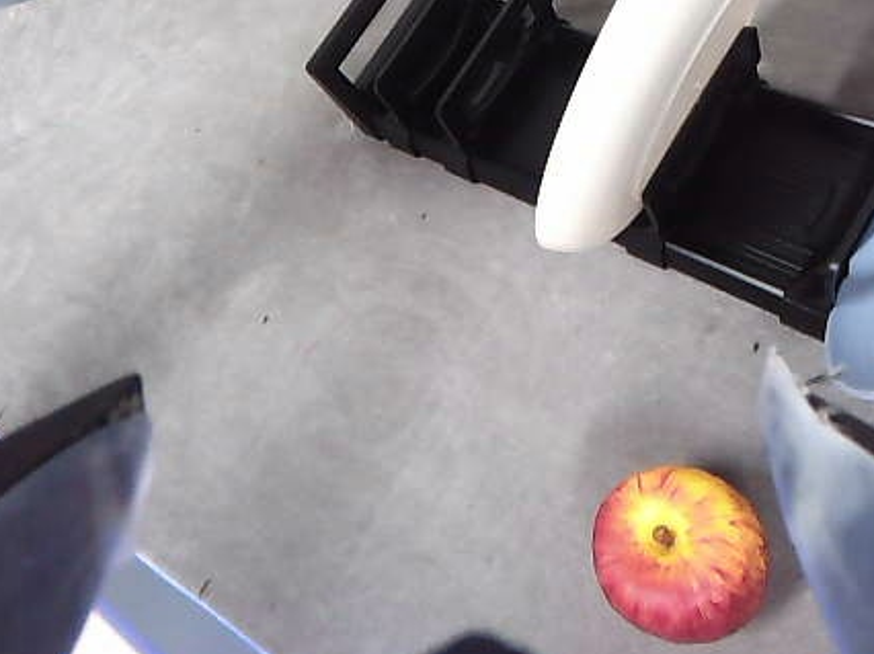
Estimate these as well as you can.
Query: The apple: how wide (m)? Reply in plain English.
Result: Best guess: 0.071 metres.
